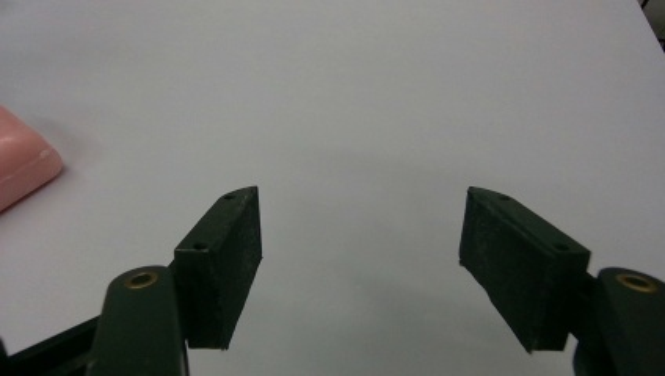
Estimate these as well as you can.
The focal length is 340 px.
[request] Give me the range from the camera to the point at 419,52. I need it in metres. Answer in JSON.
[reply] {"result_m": 0.237}
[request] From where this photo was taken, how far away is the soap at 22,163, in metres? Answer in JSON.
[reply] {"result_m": 0.153}
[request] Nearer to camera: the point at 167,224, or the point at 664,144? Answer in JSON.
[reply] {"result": "point at 167,224"}
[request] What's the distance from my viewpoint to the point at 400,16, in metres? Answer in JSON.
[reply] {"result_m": 0.271}
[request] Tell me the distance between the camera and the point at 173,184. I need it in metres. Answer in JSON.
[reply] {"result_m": 0.167}
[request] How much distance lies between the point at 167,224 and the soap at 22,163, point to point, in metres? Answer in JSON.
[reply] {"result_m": 0.072}
